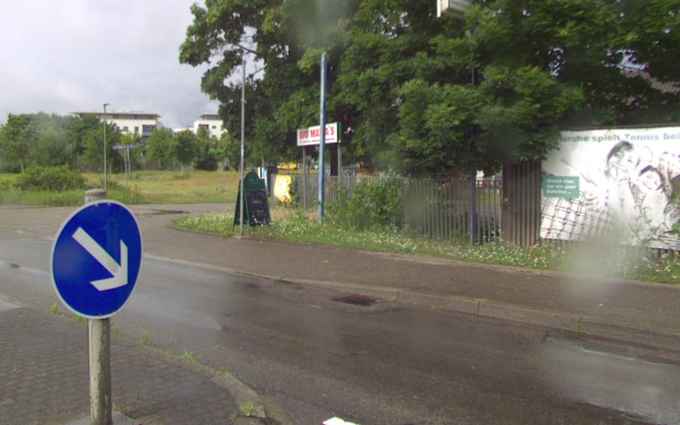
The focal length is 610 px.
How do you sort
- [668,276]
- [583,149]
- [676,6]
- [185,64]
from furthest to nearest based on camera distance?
[185,64] → [583,149] → [676,6] → [668,276]

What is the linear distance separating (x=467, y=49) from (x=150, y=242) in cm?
712

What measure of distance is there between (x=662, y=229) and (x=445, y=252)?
286 cm

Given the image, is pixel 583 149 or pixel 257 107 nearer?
pixel 583 149

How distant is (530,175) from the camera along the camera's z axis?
10361 millimetres

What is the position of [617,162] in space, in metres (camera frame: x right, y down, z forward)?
(4.05, -0.74, 9.52)

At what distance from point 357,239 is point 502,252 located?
110 inches

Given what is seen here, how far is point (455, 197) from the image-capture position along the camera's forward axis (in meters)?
11.8

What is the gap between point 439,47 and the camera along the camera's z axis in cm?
1006

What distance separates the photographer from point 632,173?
30.8ft

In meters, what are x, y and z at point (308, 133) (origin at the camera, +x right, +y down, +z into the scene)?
(-0.91, -2.15, 16.82)

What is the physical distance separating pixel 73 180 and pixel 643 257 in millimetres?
29794

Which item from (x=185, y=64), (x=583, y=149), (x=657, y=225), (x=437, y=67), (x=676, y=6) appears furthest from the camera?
(x=185, y=64)

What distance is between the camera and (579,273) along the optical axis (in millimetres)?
8172

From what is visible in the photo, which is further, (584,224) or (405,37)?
(405,37)

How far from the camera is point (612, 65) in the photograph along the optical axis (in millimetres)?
12256

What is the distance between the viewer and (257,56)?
19414 millimetres

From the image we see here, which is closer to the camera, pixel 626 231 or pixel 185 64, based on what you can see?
pixel 626 231

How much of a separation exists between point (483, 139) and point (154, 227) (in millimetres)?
9076

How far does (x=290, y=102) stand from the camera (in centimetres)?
1824

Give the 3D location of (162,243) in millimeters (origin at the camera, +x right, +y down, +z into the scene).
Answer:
(-3614, 632, 12038)

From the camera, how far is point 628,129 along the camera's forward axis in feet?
30.8

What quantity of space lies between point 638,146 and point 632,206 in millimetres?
849
